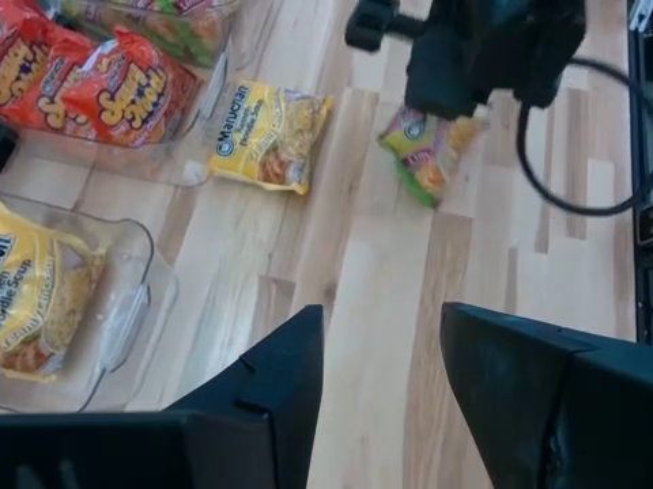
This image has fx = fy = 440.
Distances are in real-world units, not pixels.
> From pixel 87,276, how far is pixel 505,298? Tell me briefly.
approx 42.7 cm
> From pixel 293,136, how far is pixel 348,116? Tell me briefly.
approx 9.6 cm
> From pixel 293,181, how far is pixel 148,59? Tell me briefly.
approx 19.4 cm
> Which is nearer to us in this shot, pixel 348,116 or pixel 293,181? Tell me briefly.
Pixel 293,181, it seems.
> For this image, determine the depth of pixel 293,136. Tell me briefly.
Depth: 48.6 cm.
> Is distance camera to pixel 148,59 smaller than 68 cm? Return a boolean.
True
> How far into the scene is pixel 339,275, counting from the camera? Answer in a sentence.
It's roughly 47.3 cm from the lens.
